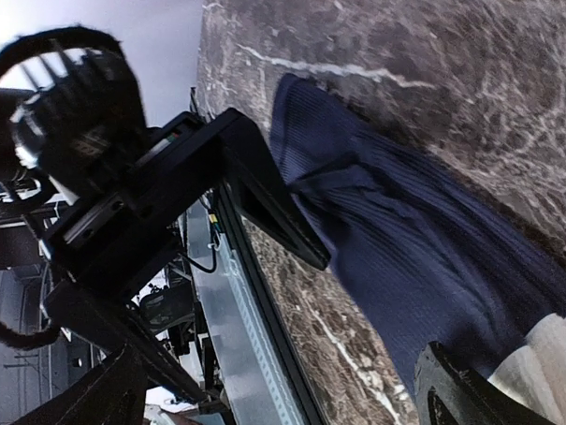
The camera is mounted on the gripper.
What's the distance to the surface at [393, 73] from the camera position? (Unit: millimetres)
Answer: 133 millimetres.
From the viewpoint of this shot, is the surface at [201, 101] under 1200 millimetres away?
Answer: Yes.
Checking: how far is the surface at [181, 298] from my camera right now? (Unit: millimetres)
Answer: 2380 millimetres.
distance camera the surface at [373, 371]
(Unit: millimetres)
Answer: 169 millimetres.
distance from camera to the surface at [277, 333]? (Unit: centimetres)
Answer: 31.4 centimetres.
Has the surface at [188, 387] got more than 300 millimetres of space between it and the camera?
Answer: No.
